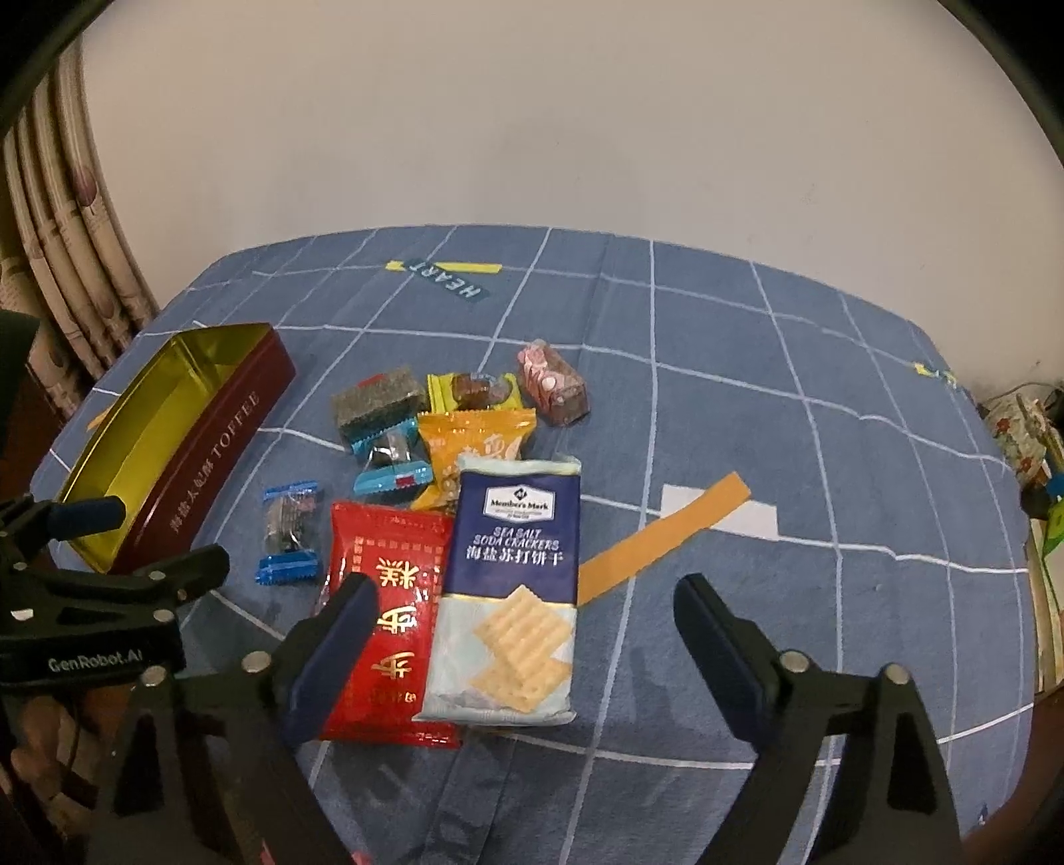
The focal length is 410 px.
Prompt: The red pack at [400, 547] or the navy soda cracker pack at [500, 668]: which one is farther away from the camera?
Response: The red pack.

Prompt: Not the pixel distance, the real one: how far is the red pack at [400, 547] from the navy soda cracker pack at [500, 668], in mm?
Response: 70 mm.

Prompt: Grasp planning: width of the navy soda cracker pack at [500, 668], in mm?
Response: 52 mm.

